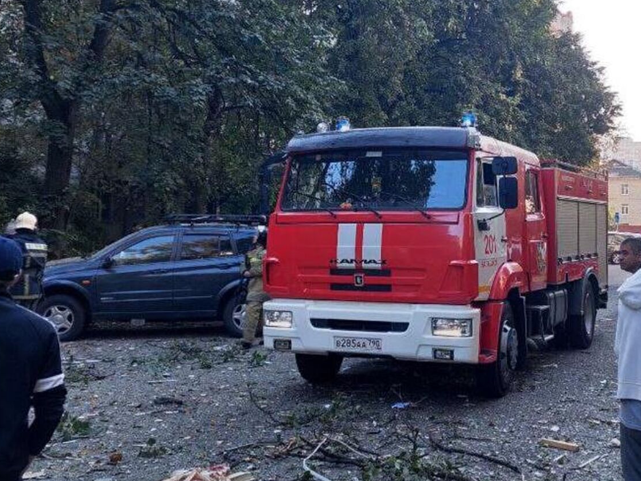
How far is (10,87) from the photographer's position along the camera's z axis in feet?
53.6

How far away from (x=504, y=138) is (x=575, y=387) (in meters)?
17.9

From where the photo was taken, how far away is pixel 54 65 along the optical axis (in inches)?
671

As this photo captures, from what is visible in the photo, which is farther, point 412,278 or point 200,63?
point 200,63

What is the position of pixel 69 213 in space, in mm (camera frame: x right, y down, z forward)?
(-6581, -696, 22443)

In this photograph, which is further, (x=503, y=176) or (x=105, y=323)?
(x=105, y=323)

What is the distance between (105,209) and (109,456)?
20.8m

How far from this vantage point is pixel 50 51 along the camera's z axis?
1715 centimetres

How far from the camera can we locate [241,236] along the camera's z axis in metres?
14.2

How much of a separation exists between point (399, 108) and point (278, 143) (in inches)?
272

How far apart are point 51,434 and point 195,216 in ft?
38.0

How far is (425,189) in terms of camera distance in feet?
27.0

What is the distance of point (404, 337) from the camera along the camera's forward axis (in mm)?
7914

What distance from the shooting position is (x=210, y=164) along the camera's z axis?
69.7ft

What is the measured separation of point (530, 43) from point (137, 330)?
19396 millimetres

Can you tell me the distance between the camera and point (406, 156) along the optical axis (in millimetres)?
8427

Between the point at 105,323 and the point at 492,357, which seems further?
the point at 105,323

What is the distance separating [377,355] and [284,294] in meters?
1.17

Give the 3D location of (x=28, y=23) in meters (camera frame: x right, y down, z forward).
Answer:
(-5.73, -4.27, 16.96)

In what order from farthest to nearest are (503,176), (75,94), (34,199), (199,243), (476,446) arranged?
(34,199)
(75,94)
(199,243)
(503,176)
(476,446)

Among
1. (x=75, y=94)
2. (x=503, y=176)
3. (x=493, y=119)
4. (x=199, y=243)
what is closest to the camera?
(x=503, y=176)

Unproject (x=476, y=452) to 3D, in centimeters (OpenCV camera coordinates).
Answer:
(127, 173, 672)

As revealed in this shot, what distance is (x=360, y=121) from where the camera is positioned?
22846 mm
